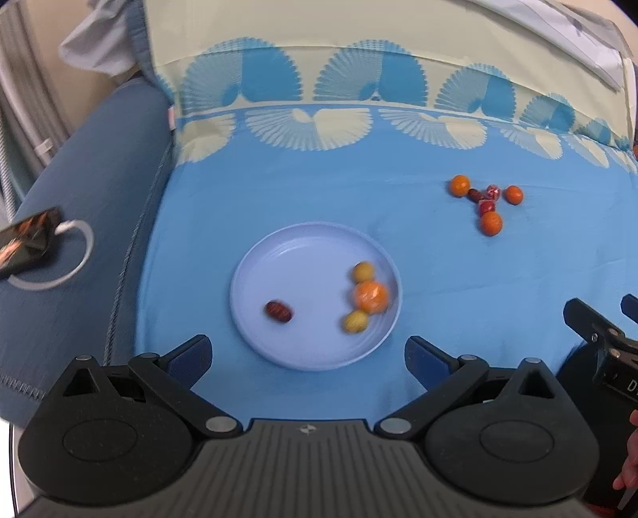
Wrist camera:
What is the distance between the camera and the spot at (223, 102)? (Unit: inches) It's about 22.1 in away.
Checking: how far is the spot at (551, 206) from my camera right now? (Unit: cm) The depth is 45.3 cm.
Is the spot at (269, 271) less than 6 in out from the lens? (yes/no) no
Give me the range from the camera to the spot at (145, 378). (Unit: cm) Roughly 7.5 cm from the viewpoint.
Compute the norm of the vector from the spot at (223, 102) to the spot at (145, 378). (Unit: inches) About 25.3 in.
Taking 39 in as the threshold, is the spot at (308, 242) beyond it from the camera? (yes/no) no
